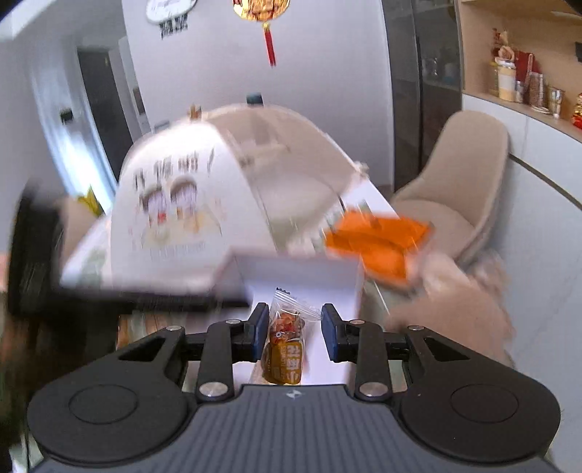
The direct distance between the surface at (x=219, y=454) and the surface at (x=149, y=224) works out to 497 mm.
The surface at (x=236, y=122) and the surface at (x=280, y=152) sit about 130 mm from each other.
The actual distance between the surface at (x=328, y=310) and the surface at (x=374, y=218) is close to 276 mm.
In camera coordinates, the surface at (x=149, y=224) has a depth of 454 mm.
Depth comparison of the surface at (x=374, y=218) and the surface at (x=219, y=454): the farther is the surface at (x=374, y=218).
From the camera's viewpoint, the farther of the surface at (x=458, y=66) and the surface at (x=236, y=122) is the surface at (x=458, y=66).
Looking at the surface at (x=328, y=310) and the surface at (x=280, y=152), the one further back is the surface at (x=280, y=152).
